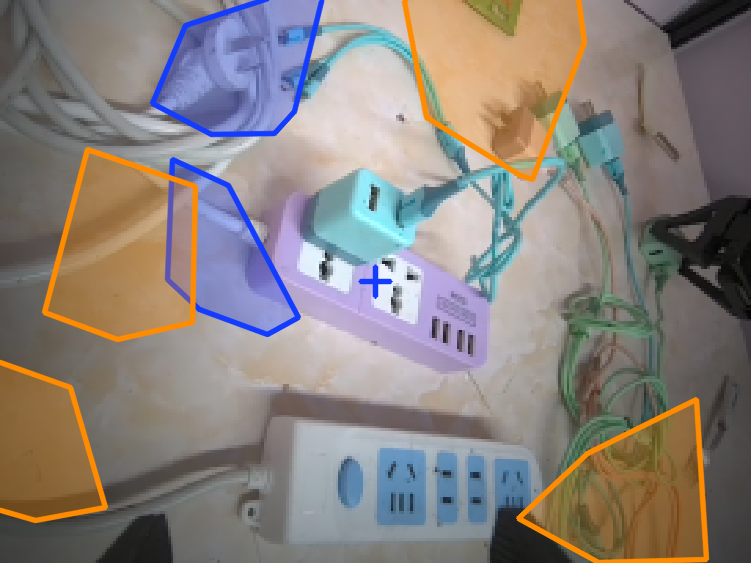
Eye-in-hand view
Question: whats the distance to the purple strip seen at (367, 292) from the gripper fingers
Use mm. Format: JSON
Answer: {"estimate_mm": 191}

